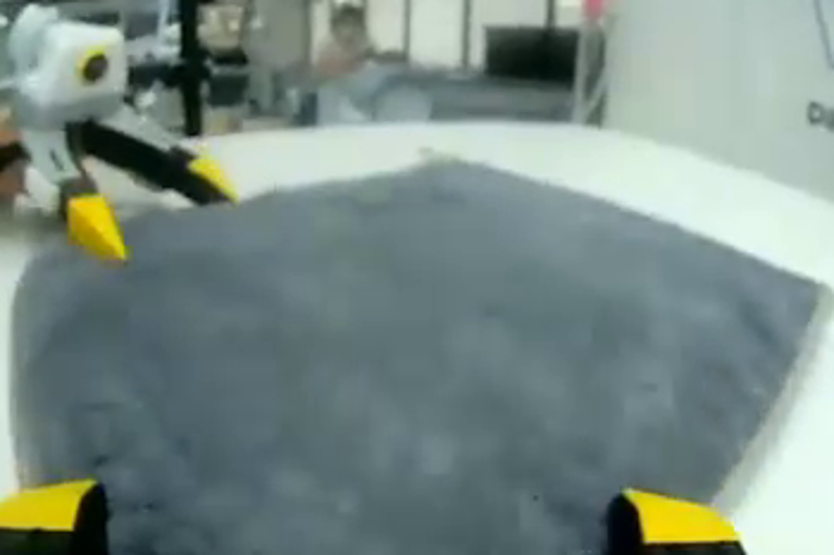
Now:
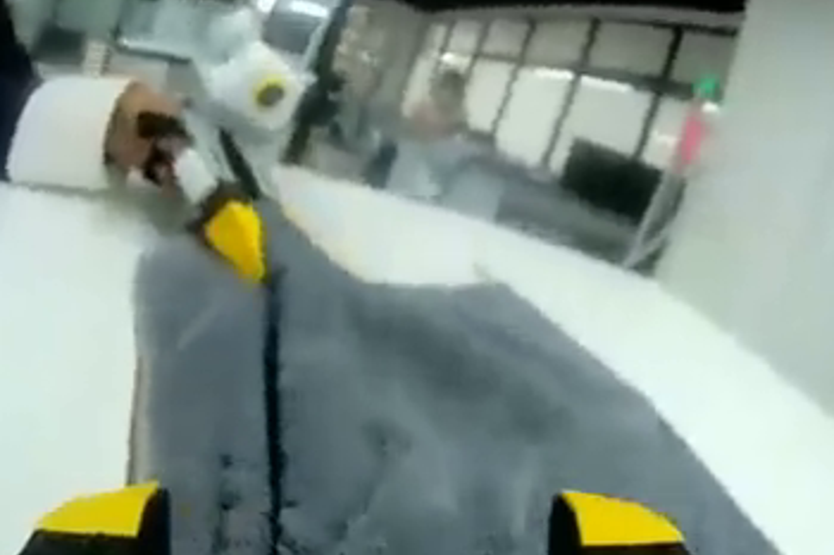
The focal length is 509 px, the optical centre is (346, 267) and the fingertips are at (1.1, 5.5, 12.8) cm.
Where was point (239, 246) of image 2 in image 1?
[88, 234]
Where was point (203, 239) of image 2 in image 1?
[72, 238]
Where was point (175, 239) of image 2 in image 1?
[53, 246]
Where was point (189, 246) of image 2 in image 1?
[64, 242]
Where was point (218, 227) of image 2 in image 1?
[73, 224]
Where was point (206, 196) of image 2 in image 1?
[57, 202]
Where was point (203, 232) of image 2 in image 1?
[69, 232]
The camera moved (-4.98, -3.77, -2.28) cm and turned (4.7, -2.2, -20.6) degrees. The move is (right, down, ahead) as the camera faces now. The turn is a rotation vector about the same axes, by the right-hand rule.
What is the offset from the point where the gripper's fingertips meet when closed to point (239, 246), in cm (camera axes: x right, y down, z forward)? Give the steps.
Same point in image 1: (88, 234)
Lens distortion: too large to triangulate
Estimated depth ≈ 30.9 cm
Right of the camera = (x - centre x) * depth / focal length = (239 - 346) * 30.9 / 509 = -6.5 cm
Down from the camera = (y - centre y) * depth / focal length = (246 - 267) * 30.9 / 509 = -1.3 cm
Offset = (right, down, depth) - fingertips = (-6.5, -1.3, 30.9) - (1.1, 5.5, 12.8) = (-7.6, -6.8, 18.1) cm
Between the fingers? no
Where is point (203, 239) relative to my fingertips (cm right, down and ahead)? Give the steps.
Same point in image 1: (72, 238)
Lens distortion: too large to triangulate
Estimated depth ≈ 33.0 cm
Right of the camera ≈ -9.6 cm
Down from the camera ≈ -1.8 cm
Offset = (right, down, depth) - fingertips = (-9.6, -1.8, 33.0) - (1.1, 5.5, 12.8) = (-10.7, -7.3, 20.2) cm
Between the fingers? no
